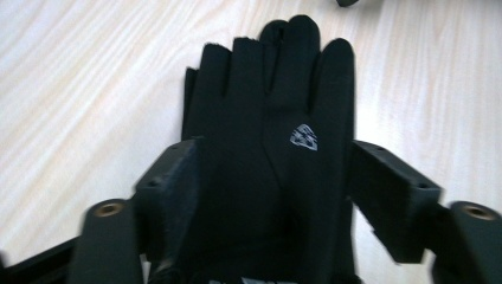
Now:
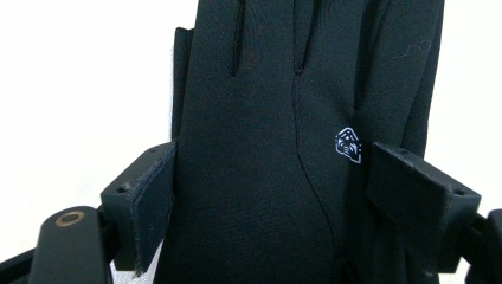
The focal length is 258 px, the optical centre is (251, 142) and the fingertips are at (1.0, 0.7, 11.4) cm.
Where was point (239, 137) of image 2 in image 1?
[224, 134]
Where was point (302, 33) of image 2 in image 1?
[268, 71]
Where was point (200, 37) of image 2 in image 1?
[202, 73]
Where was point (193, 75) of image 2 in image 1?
[195, 96]
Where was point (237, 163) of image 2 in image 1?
[221, 151]
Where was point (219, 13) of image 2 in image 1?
[215, 59]
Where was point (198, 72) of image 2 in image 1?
[199, 93]
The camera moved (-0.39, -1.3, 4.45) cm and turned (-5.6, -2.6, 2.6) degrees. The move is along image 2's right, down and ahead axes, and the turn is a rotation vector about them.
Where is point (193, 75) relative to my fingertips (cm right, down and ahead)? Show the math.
In image 1: (195, 96)
Lens distortion: small
Without the rotation = (195, 96) rotated by (5.6, 2.6, -2.6) degrees = (203, 72)
Shift in x = 203 − 193 = 10 px
Pixels from centre = 203 − 251 = -48 px
Depth = (focal length × move right − pixels from centre × move ahead) / shift = (258 × (-0.39) − (-48) × 4.45) / 10 = (-100.62 − (-213.6)) / 10 = 112.98 / 10 = 11.3 cm
Right of the camera = (x − centre x) × depth / focal length = (193 − 251) × 11.3 / 258 = -2.5 cm
Down from the camera = (y − centre y) × depth / focal length = (75 − 142) × 11.3 / 258 = -2.9 cm
Offset = (right, down, depth) − fingertips = (-2.5, -2.9, 11.3) − (1.0, 0.7, 11.4) = (-3.5, -3.6, -0.1) cm
Between the fingers? no
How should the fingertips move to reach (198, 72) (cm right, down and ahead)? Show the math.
In image 1: (199, 93)
Lens distortion: small
Without the rotation = (199, 93) rotated by (5.6, 2.6, -2.6) degrees = (207, 69)
Shift in x = 207 − 198 = 9 px, too small to triangulate
Depth by eye ≈ 10.7 cm
Right of the camera = (x − centre x) × depth / focal length = (198 − 251) × 10.7 / 258 = -2.2 cm
Down from the camera = (y − centre y) × depth / focal length = (72 − 142) × 10.7 / 258 = -2.9 cm
Offset = (right, down, depth) − fingertips = (-2.2, -2.9, 10.7) − (1.0, 0.7, 11.4) = (-3.2, -3.6, -0.7) cm
Between the fingers? no
